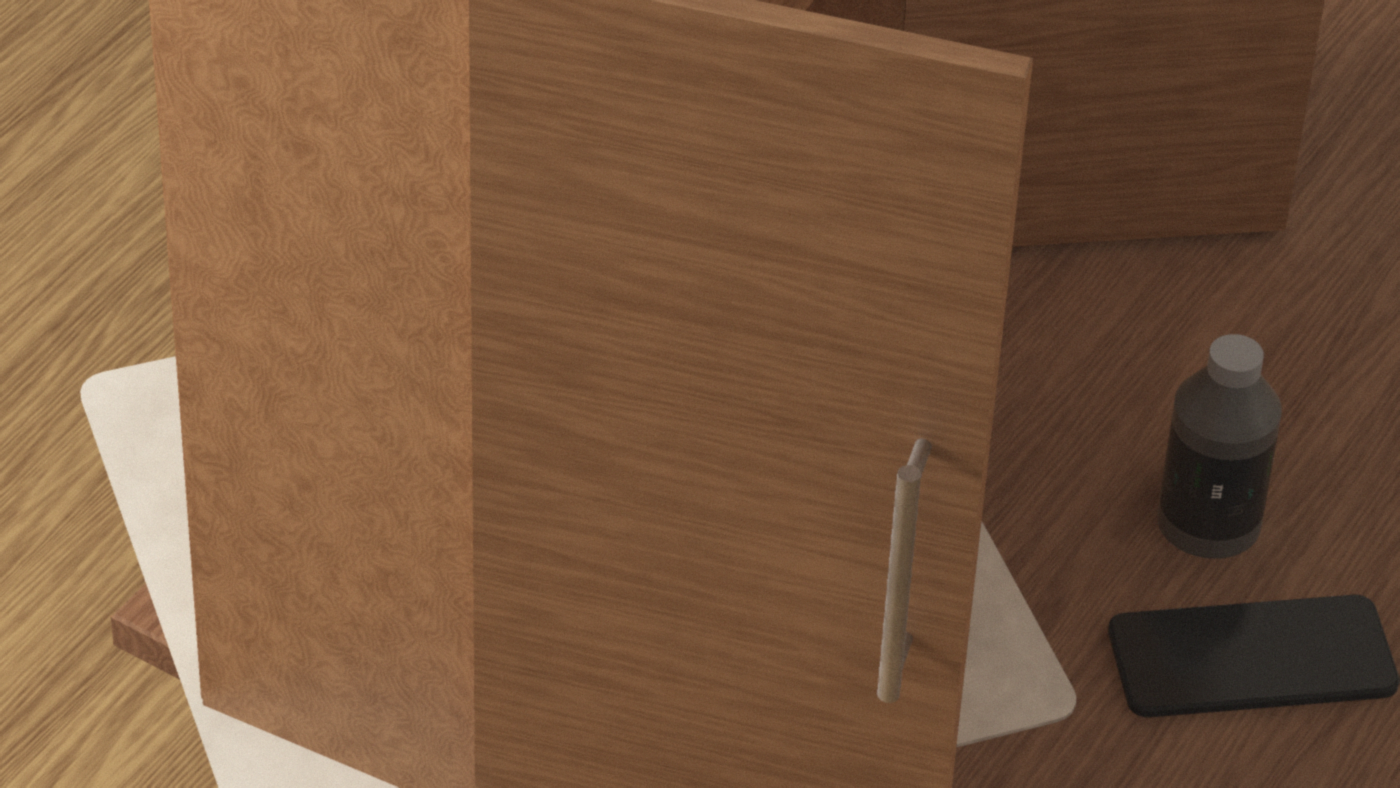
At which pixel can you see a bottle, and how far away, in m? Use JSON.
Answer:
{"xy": [1220, 453], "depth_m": 2.423}

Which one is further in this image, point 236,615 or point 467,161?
point 236,615

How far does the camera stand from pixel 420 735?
2297 mm

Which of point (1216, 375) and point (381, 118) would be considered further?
point (1216, 375)

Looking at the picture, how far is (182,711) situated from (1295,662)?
130.6 centimetres

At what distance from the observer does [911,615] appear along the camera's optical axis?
210.1 cm

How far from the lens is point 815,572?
209.9 centimetres

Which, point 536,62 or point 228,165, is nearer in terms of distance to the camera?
point 536,62

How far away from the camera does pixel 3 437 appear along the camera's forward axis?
12.120 ft

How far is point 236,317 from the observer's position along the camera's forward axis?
2146 millimetres

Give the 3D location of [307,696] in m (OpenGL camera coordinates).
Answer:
(-0.211, -0.163, -2.323)

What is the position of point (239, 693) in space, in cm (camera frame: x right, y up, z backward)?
(-25.1, -16.3, -235.1)

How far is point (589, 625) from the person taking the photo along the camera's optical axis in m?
2.17

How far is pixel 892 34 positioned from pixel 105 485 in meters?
1.90

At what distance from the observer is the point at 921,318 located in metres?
1.97

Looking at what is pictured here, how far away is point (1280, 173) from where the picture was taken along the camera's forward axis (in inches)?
104.05

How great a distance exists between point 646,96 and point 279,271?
0.27m

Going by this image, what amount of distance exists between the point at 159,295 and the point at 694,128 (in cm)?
196.0
